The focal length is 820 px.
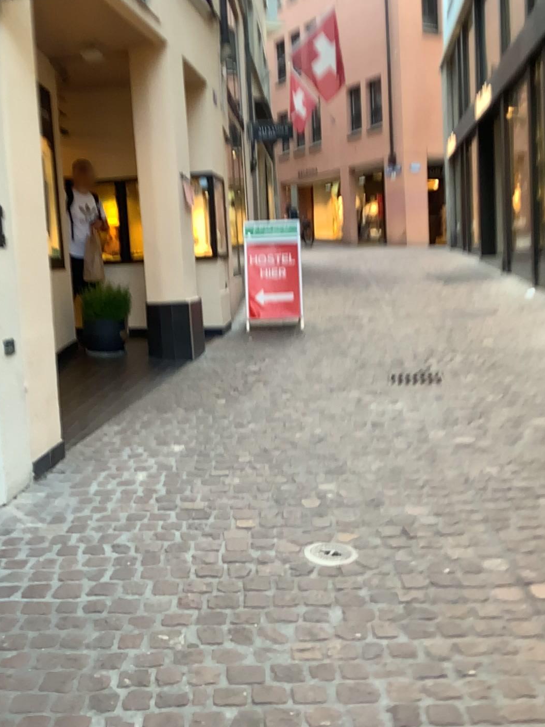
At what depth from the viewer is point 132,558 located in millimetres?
3114

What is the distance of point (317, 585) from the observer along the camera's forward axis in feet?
9.46

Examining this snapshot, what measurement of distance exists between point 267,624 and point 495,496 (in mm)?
1477

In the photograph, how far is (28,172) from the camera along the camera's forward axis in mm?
3995

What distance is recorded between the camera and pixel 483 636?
8.37 ft

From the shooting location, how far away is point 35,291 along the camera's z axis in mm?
4078

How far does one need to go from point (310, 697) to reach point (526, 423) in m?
2.83

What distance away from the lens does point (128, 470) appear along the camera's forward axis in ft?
13.7

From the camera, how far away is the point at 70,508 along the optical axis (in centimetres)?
366

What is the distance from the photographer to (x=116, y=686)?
2278 millimetres

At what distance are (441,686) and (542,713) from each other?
0.85 ft

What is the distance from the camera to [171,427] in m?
4.87

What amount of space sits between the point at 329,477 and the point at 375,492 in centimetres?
29

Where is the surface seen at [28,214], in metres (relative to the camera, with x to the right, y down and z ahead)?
(-1.22, -0.74, 4.01)

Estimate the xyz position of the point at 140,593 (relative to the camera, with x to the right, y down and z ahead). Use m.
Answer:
(-0.45, 0.79, 2.83)

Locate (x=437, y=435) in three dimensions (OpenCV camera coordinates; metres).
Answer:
(0.91, 0.39, 4.59)
